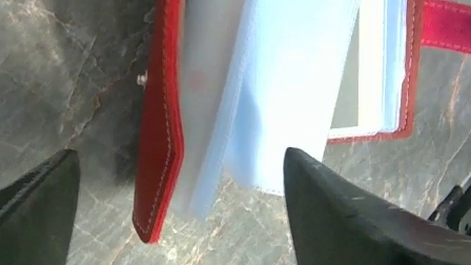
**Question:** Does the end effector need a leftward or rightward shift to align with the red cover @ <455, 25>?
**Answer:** right

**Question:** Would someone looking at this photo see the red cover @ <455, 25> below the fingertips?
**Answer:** no

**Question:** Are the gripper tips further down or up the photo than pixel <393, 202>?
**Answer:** up

